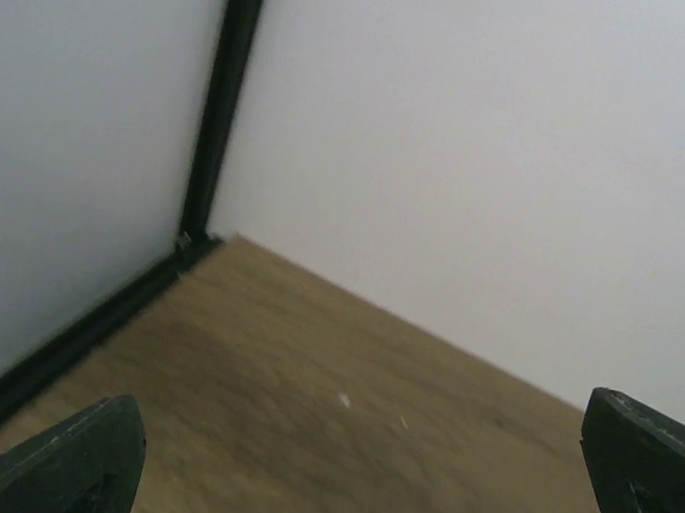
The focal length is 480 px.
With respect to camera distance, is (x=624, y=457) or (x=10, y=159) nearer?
(x=624, y=457)

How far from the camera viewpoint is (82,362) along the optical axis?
1.332ft

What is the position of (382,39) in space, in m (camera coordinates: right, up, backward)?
(0.040, 0.214, -0.462)

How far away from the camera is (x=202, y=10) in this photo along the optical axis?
0.436 meters

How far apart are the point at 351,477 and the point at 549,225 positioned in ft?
1.043

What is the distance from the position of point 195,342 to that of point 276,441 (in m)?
0.126

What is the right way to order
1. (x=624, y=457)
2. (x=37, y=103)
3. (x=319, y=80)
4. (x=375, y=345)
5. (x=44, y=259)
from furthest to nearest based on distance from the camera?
(x=375, y=345), (x=319, y=80), (x=44, y=259), (x=37, y=103), (x=624, y=457)

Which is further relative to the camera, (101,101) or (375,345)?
(375,345)

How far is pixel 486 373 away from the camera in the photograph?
57.1 cm

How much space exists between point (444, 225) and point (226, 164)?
10.75 inches

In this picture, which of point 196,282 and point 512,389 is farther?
point 512,389

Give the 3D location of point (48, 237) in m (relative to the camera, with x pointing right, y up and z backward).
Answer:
(-0.240, 0.015, -0.394)

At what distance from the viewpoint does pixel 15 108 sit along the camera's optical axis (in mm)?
307

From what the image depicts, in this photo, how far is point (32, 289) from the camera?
0.407 m

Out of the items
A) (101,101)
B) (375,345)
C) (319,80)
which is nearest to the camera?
(101,101)

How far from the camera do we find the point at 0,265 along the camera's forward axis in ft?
1.185

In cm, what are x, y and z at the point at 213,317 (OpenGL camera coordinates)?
(-13.2, -6.3, -49.5)

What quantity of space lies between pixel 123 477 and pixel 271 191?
510 millimetres

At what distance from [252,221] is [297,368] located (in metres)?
0.218

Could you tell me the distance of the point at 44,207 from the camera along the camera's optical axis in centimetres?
37.3

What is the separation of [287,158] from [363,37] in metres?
0.160

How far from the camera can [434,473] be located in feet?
1.422

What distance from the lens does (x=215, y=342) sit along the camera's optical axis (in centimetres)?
47.1
